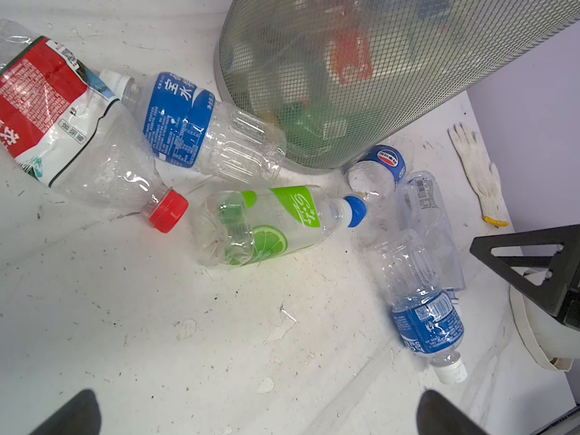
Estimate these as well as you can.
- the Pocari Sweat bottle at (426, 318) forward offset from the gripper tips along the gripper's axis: 199 millimetres
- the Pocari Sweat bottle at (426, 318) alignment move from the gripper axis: right: 181 millimetres; down: 144 millimetres
